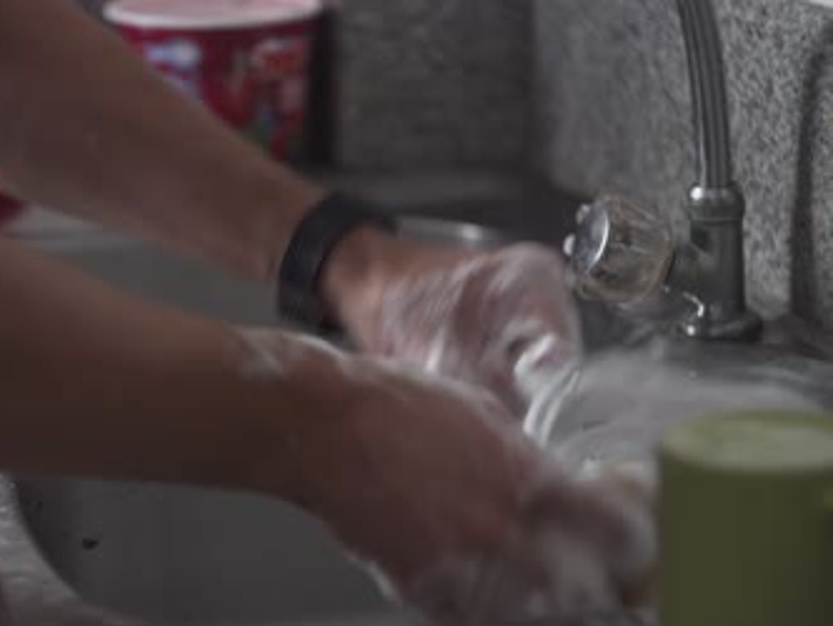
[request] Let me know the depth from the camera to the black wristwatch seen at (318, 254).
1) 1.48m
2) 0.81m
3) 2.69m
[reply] 1
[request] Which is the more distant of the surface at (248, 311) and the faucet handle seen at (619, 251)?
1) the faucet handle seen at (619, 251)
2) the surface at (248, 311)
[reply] 2
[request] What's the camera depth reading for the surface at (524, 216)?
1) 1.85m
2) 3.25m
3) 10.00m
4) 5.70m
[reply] 1
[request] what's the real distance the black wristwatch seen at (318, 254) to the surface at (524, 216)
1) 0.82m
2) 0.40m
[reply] 2
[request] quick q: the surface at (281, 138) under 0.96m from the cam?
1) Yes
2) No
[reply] 2
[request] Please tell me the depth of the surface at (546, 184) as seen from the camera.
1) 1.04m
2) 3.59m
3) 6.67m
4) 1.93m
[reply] 4
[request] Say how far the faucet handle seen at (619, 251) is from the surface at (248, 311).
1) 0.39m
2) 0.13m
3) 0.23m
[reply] 1
